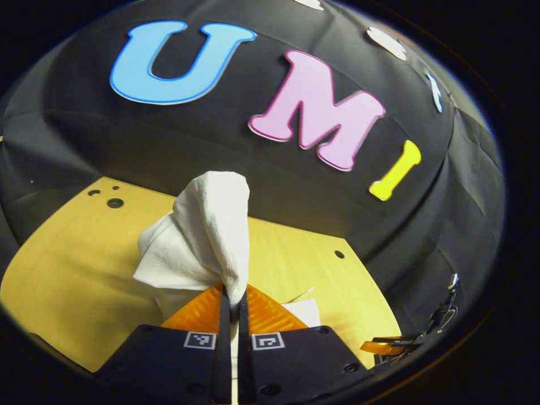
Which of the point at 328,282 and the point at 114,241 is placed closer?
the point at 114,241

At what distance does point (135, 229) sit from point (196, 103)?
0.39 m

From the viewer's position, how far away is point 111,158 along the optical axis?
37.9 centimetres

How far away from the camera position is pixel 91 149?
330 millimetres

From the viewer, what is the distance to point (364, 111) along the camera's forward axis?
394 millimetres

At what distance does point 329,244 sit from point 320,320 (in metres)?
0.43

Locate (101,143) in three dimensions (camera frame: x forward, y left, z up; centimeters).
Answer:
(33.1, 48.7, 21.1)

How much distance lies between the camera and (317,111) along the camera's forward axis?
1.280 feet

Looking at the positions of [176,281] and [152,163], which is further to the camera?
[152,163]

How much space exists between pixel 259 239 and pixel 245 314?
503 millimetres

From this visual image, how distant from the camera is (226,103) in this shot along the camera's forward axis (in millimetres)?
359

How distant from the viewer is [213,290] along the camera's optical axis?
0.11 meters

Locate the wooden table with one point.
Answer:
(67,281)

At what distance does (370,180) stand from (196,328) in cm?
66.0

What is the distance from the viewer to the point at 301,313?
368 mm

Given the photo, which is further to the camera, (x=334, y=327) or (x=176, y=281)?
(x=334, y=327)

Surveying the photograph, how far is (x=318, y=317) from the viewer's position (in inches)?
14.85

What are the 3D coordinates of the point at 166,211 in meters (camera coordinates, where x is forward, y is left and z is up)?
(0.472, 0.305, -0.031)

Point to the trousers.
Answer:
(205,236)
